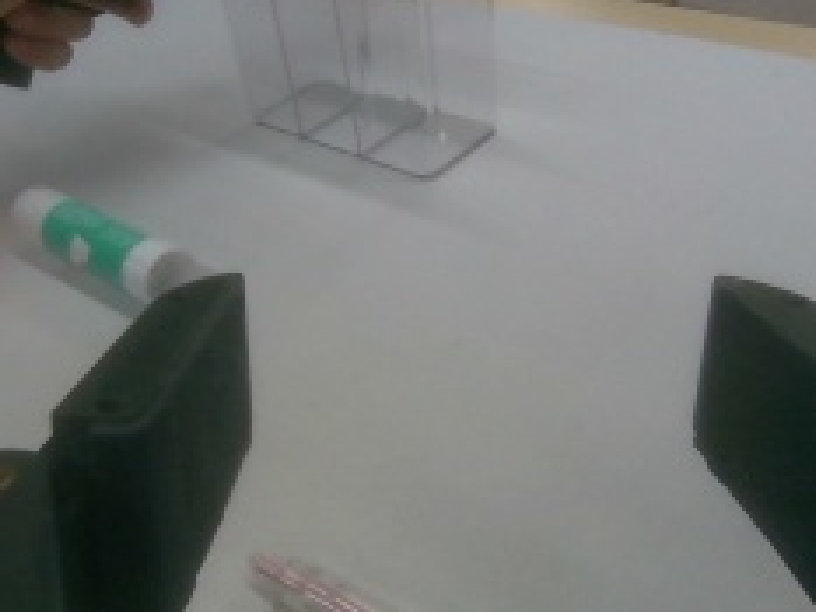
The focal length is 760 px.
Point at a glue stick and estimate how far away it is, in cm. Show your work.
Pixel: (89, 239)
Edges: (88, 269), (114, 216)
Apparent size = √((114 − 88)² + (269 − 216)²) = 59 px
Physical size ≈ 2.4 cm
Depth = focal length × physical size / apparent size = 760 × 2.4 / 59 = 30.9 cm
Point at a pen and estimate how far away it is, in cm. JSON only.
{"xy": [320, 603], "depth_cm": 19.4}
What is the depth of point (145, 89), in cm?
47.1
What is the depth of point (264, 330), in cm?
28.5
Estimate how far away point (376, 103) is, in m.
0.345
